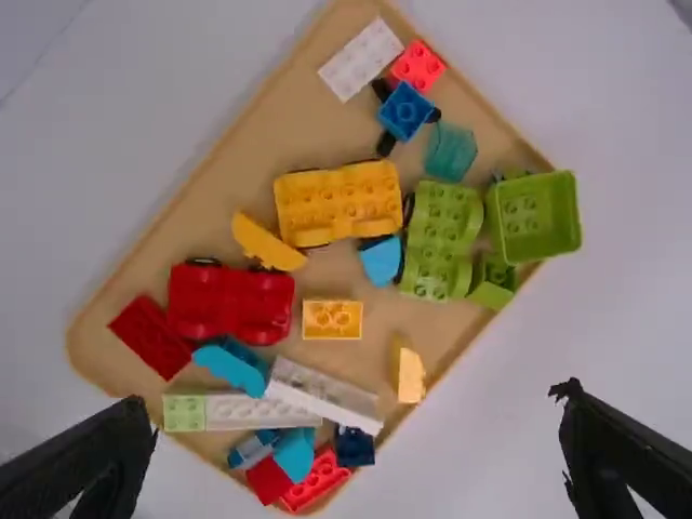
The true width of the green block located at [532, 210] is 6.9 centimetres.
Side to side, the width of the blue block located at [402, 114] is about 3.2 centimetres.
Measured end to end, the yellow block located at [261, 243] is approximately 5.7 centimetres.
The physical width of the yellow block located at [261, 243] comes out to 2.0 centimetres.
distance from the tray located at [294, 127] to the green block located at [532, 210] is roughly 20.0 centimetres
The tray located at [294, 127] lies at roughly 33.3 centimetres from the camera.
